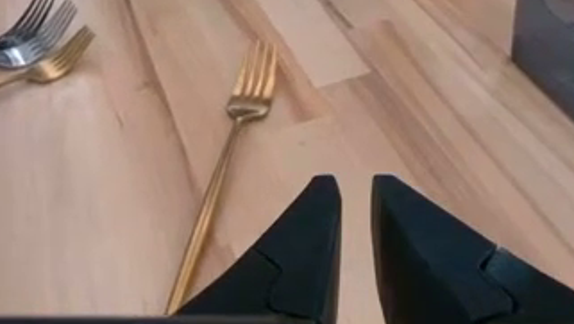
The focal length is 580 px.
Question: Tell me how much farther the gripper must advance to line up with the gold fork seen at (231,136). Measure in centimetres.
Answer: 22.0 centimetres.

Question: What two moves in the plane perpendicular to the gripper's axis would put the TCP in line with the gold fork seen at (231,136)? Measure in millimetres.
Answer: Left 56 millimetres, down 89 millimetres.

